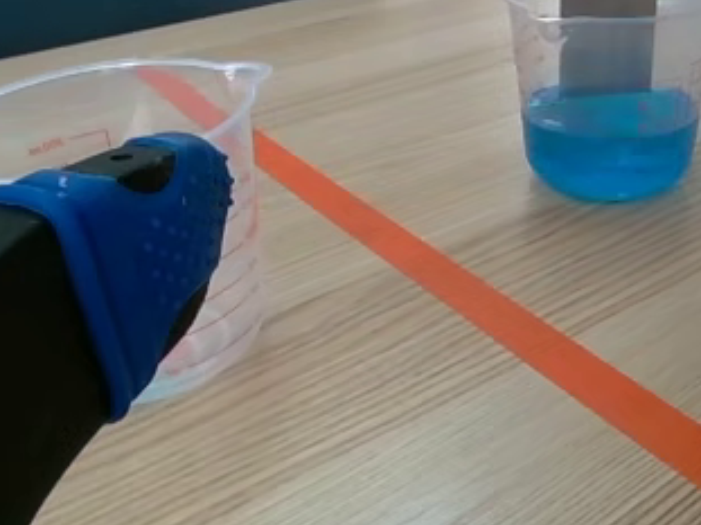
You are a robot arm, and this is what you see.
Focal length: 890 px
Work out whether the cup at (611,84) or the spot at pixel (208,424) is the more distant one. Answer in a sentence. The farther one is the cup at (611,84).
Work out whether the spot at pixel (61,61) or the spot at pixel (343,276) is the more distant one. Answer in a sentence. The farther one is the spot at pixel (61,61).
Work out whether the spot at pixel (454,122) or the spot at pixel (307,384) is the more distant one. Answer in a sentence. The farther one is the spot at pixel (454,122).
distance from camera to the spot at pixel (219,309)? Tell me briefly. Estimated at 28.9 cm.
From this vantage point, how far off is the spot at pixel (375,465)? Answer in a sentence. It's about 25.8 cm away.
